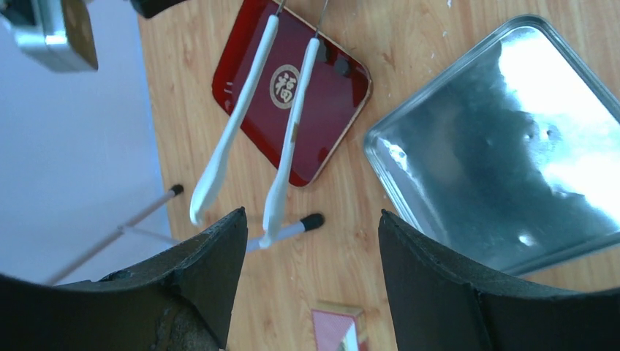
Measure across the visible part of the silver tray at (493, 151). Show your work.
Actual span ≈ 18.8 cm
Edges: (442, 73), (584, 254)
Apparent span = √((584 − 442)² + (254 − 73)²) = 230 px
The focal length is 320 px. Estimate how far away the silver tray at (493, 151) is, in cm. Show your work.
Distance = focal length × actual span ÷ apparent span = 320 × 18.8 ÷ 230 = 26.2 cm
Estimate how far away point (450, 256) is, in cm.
9.2
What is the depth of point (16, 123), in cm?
47.4
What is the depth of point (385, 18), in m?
0.326
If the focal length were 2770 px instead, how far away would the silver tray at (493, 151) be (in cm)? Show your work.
Distance = focal length × actual span ÷ apparent span = 2770 × 18.8 ÷ 230 = 226.4 cm
